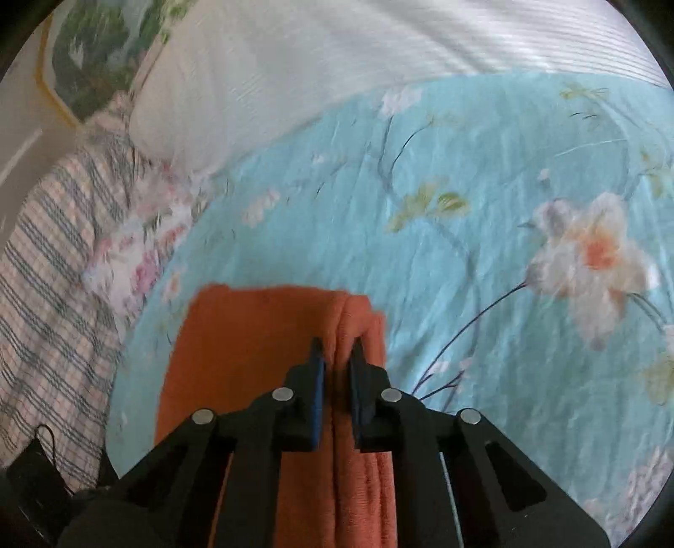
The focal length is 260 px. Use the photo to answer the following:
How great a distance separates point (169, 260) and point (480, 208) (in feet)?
1.847

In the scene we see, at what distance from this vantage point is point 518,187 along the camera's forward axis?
151mm

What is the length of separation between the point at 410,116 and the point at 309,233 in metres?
0.179

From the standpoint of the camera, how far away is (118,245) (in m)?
0.441

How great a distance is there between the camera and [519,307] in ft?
0.402

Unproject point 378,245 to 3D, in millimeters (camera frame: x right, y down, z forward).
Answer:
(37, -28, 207)

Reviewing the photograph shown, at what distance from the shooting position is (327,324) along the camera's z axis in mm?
120

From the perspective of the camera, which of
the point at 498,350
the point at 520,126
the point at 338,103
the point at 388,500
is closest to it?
the point at 388,500

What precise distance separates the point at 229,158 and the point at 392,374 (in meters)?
0.507

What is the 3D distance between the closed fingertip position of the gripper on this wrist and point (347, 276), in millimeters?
90

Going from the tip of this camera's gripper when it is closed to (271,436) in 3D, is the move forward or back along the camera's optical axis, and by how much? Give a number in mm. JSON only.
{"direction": "back", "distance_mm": 68}

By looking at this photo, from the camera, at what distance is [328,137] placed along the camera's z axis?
1.030 ft

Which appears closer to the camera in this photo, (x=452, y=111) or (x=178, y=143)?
(x=452, y=111)

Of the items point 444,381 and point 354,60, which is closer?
point 444,381

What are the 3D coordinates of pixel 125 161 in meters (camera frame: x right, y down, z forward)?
(-0.572, -0.327, 0.483)

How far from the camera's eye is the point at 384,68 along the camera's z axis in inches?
9.96

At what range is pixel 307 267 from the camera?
238mm

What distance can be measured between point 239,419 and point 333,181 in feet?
0.848

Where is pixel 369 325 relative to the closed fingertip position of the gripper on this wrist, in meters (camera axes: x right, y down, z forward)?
(0.018, -0.013, 0.004)

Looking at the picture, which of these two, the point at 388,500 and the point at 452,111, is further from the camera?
the point at 452,111

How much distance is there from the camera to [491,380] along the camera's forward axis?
11.4 cm

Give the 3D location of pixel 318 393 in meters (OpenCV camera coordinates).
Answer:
(-0.005, 0.039, 0.083)

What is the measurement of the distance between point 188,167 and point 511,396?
0.688 meters

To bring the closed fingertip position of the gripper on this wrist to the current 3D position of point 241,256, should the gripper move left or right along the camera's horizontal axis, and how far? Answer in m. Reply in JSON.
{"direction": "left", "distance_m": 0.117}

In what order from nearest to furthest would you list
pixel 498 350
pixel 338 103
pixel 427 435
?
1. pixel 427 435
2. pixel 498 350
3. pixel 338 103

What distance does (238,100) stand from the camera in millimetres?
343

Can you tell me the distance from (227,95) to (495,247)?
1.484ft
